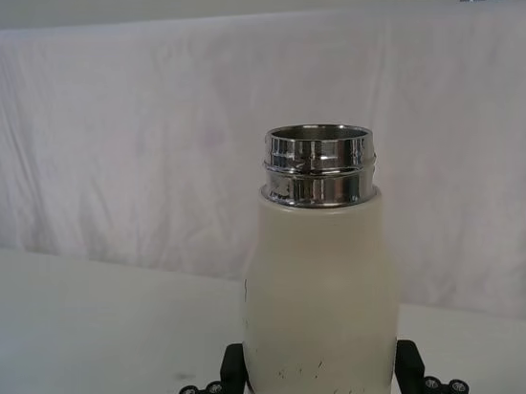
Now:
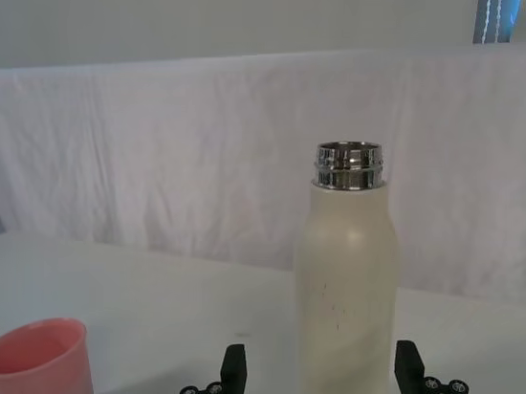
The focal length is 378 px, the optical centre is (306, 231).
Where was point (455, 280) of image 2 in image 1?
[442, 288]
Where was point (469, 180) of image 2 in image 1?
[459, 172]
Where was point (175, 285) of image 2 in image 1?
[107, 304]
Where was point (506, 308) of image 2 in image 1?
[504, 325]
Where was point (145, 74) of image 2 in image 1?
[67, 42]
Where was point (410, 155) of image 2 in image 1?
[390, 142]
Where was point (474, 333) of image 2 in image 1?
[471, 361]
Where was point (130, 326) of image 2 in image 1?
[38, 367]
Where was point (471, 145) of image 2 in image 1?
[463, 130]
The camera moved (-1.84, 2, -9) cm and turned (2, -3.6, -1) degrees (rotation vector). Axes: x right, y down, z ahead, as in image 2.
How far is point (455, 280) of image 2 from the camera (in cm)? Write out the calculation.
Same point in image 1: (442, 288)
Lens distortion: small
Without the rotation = (442, 288) rotated by (-2, 3.6, 1) degrees = (469, 306)
Shift in y = 306 - 280 = 26 px
Pixels from centre = 306 - 231 = 75 px
Depth = (focal length * move down - pixels from centre * move ahead) / shift = (378 * 2 - 75 * (-9)) / 26 = (756 - (-675)) / 26 = 1431 / 26 = 55.0 cm
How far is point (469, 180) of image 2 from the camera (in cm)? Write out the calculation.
Same point in image 1: (459, 172)
Lens distortion: small
Without the rotation = (459, 172) rotated by (-2, 3.6, 1) degrees = (488, 187)
Shift in x = 488 - 469 = 19 px
Pixels from centre = 488 - 306 = 182 px
Depth = (focal length * move right - pixels from centre * move ahead) / shift = (378 * (-1.84) - 182 * (-9)) / 19 = (-695.52 - (-1638)) / 19 = 942.48 / 19 = 49.6 cm
